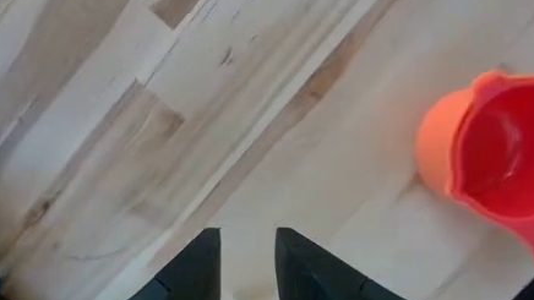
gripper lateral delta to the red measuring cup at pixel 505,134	18.4cm right.
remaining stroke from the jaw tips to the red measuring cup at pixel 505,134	16.4cm.
